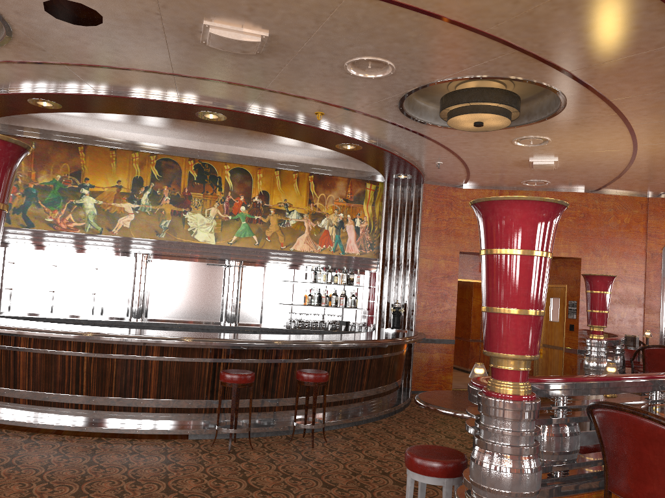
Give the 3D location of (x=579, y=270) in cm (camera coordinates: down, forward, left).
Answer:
(22, 962, -413)

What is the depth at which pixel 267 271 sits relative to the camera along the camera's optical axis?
9.50 meters

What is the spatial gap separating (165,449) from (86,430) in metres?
0.90

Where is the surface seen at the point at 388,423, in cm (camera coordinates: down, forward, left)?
(210, 725, -70)

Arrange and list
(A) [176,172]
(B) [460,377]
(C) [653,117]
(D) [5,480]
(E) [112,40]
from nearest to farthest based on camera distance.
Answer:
1. (D) [5,480]
2. (E) [112,40]
3. (C) [653,117]
4. (A) [176,172]
5. (B) [460,377]

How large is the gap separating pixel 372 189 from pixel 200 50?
5.28 meters

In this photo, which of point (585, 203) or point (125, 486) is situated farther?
point (585, 203)

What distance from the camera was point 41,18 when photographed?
14.8ft

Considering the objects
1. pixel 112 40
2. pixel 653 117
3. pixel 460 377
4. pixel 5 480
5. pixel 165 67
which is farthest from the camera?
pixel 460 377

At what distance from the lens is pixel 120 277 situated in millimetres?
8844

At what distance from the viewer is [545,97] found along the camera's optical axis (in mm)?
6031

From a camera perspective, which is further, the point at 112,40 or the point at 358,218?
the point at 358,218

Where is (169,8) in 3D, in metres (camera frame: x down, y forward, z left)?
(-1.82, 4.22, 1.19)

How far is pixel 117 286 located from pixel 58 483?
4.73 meters

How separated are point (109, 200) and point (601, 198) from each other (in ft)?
26.0

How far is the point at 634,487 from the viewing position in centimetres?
250

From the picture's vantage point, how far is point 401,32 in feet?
14.3

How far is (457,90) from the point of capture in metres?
5.63

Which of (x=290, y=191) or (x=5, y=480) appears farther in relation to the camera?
(x=290, y=191)

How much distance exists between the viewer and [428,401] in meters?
3.68

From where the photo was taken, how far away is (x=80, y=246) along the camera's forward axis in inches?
334

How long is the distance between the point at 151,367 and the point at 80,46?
3156 mm

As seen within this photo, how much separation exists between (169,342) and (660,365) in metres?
6.05
